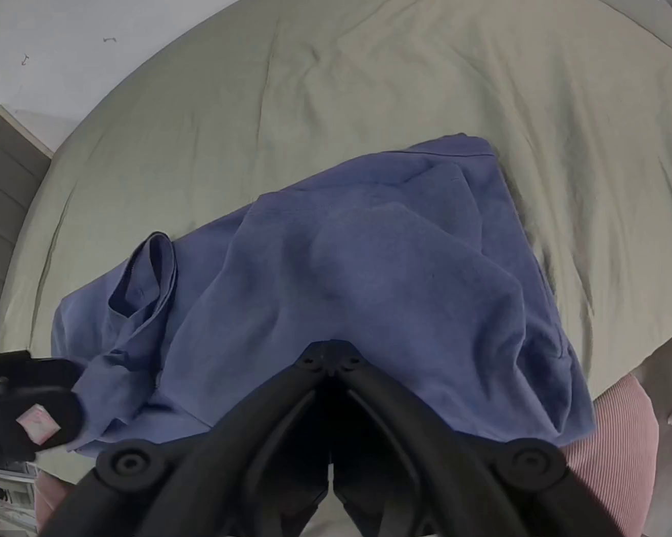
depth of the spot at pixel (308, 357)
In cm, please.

9.7 cm

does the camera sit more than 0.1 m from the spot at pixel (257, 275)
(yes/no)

yes

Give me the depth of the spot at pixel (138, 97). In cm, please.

48.9 cm

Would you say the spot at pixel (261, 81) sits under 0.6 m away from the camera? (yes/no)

yes

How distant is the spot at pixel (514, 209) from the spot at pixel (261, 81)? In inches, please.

12.6 in

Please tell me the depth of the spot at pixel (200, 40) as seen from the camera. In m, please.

0.514 m

